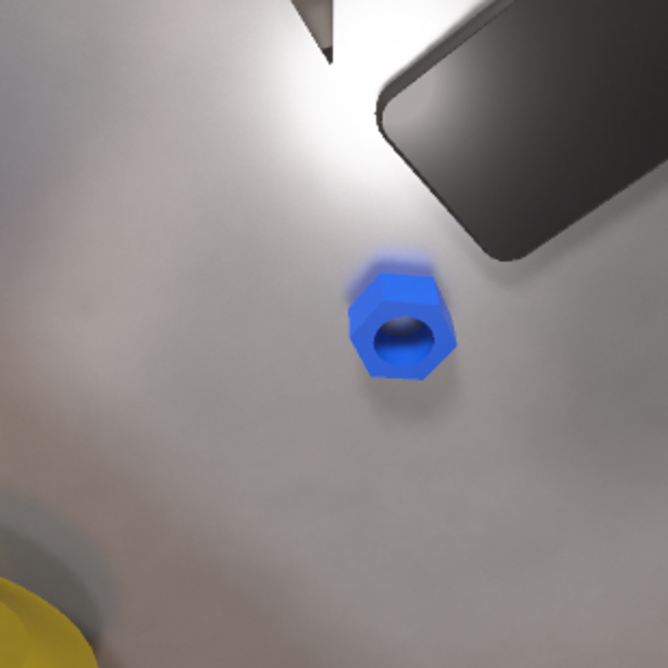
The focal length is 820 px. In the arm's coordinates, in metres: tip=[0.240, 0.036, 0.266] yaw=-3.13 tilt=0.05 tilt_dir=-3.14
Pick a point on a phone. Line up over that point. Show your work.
Phone: at (664, 14)
Where the gripper would land: (357, 74)
Gap right in the image ≈ 0.087 m
Gap up in the image ≈ 0.019 m
Image right, in the arm's axes = (cos(yaw), sin(yaw)) = (cos(-3.13), sin(-3.13)) = (-1.000, -0.012)
Image up, in the arm's axes = (-sin(yaw), cos(yaw)) = (0.012, -1.000)
Move = gap right × image right + gap up × image up = 0.087 × (-1.000, -0.012) + 0.019 × (0.012, -1.000) = (-0.087, -0.020) m
New position = tip + move = (0.240, 0.036) + (-0.087, -0.020) = (0.153, 0.016) m
Distance to move = √((-0.087)² + (-0.020)²) = 0.089 m
Already lined up (within 0.02 m)? 0.089 ≥ 0.02, so no
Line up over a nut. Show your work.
Nut: at (409, 346)
Where the gripper would land: (357, 74)
Gap right in the image ≈ 0.015 m
Gap up in the image ≈ -0.097 m
Image right, in the arm's axes = (cos(yaw), sin(yaw)) = (cos(-3.13), sin(-3.13)) = (-1.000, -0.012)
Image up, in the arm's axes = (-sin(yaw), cos(yaw)) = (0.012, -1.000)
Move = gap right × image right + gap up × image up = 0.015 × (-1.000, -0.012) + (-0.097) × (0.012, -1.000) = (-0.016, 0.097) m
New position = tip + move = (0.240, 0.036) + (-0.016, 0.097) = (0.224, 0.133) m
Distance to move = √((-0.016)² + 0.097²) = 0.098 m
Already lined up (within 0.02 m)? 0.098 ≥ 0.02, so no
